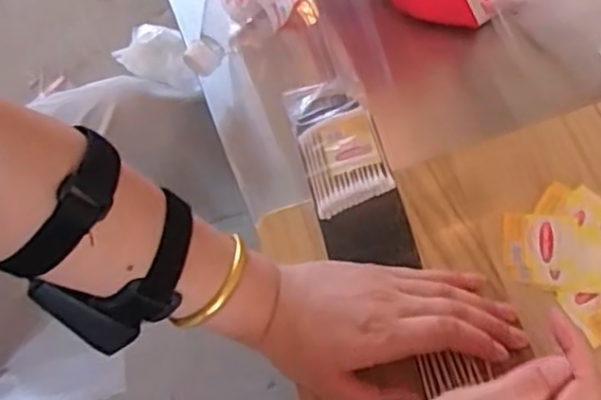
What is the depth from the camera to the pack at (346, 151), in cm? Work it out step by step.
Opposite edges: (321, 83), (358, 205)
Real size parallel to the image plane ~ 9.9 cm
Apparent size = sqrt((358 - 321)**2 + (205 - 83)**2) = 127 px
Focal length ~ 700 px
Distance = focal length * real size / apparent size = 700 * 9.9 / 127 = 54.6 cm
